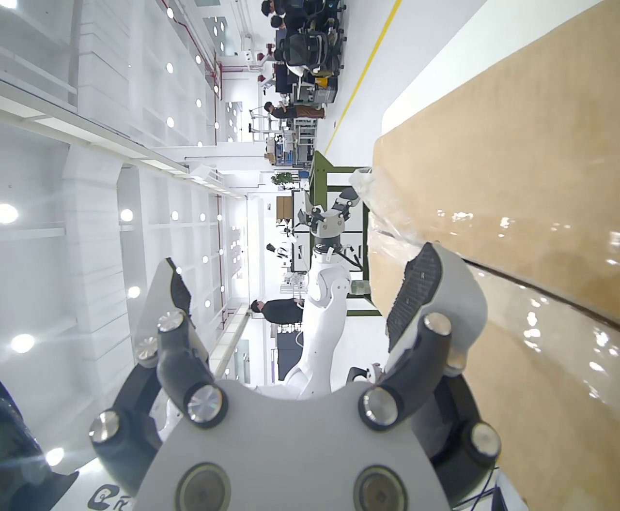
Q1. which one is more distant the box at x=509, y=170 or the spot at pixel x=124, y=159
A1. spot at pixel x=124, y=159

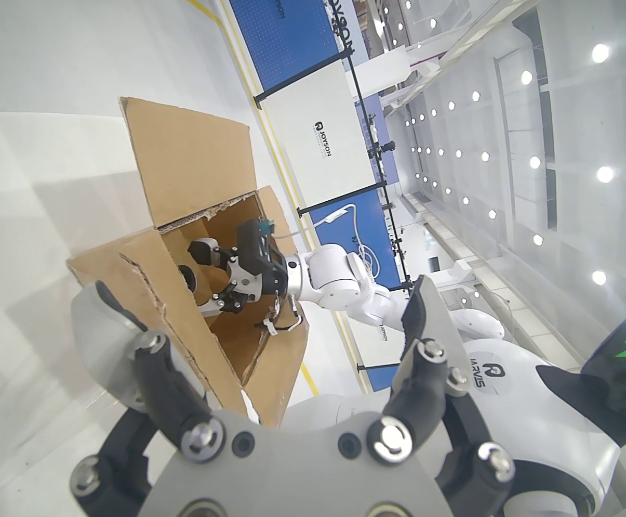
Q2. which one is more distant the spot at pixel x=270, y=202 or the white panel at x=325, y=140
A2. white panel at x=325, y=140

